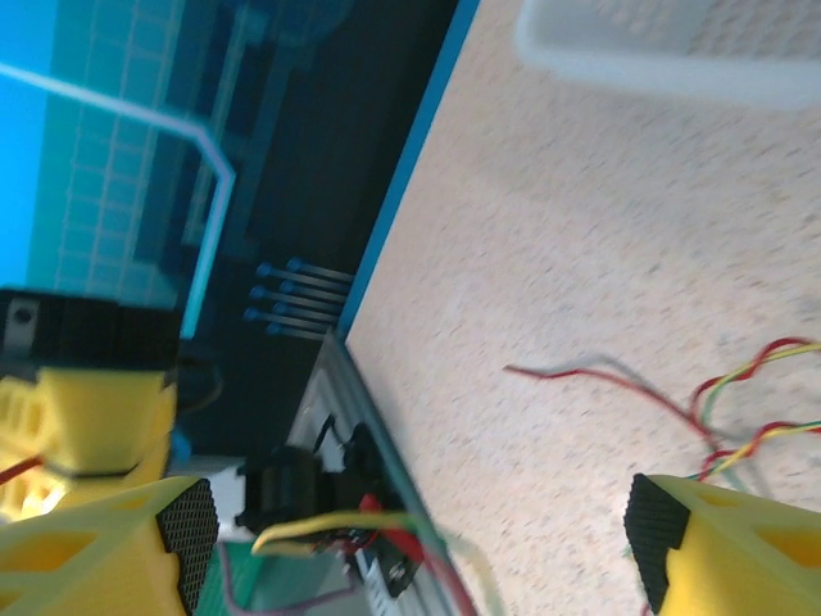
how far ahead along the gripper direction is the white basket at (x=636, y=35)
30.0 centimeters
